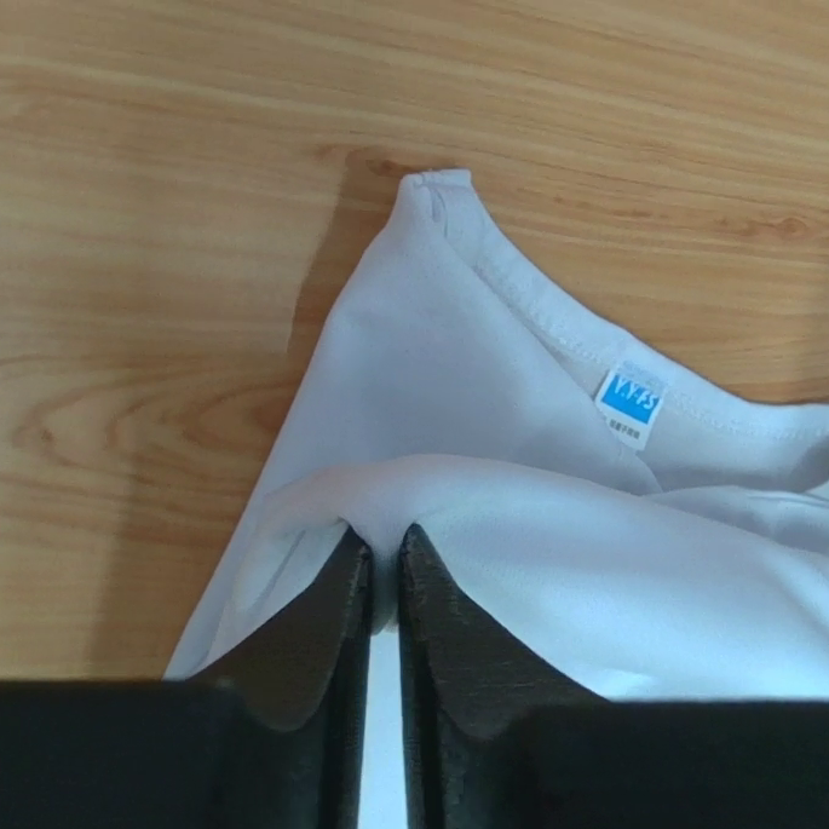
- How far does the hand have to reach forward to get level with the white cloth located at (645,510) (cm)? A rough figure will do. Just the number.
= 4
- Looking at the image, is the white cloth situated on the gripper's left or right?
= right
